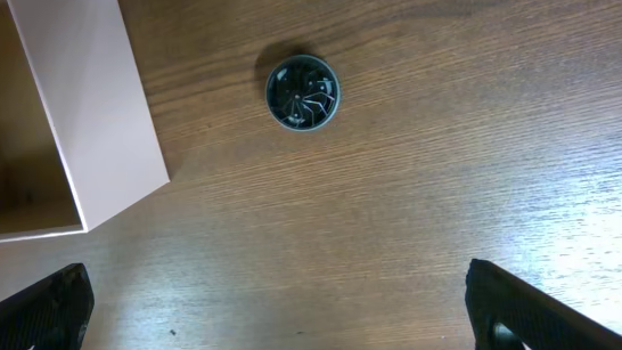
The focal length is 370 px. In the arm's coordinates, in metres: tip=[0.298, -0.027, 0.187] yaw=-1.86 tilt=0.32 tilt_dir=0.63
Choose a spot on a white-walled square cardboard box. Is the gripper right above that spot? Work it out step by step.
White-walled square cardboard box: pixel (35, 159)
Where the gripper would land: (338, 135)
Gap right in the image ≈ -0.293 m
Gap up in the image ≈ -0.040 m
Image right, in the arm's axes = (cos(yaw), sin(yaw)) = (cos(-1.86), sin(-1.86)) = (-0.285, -0.958)
Image up, in the arm's axes = (-sin(yaw), cos(yaw)) = (0.958, -0.285)
Move = gap right × image right + gap up × image up = -0.293 × (-0.285, -0.958) + (-0.040) × (0.958, -0.285) = (0.045, 0.292) m
New position = tip + move = (0.298, -0.027) + (0.045, 0.292) = (0.343, 0.265) m
Length of the move = √(0.045² + 0.292²) = 0.295 m
Lined up (within 0.02 m)? 0.295 ≥ 0.02, so no
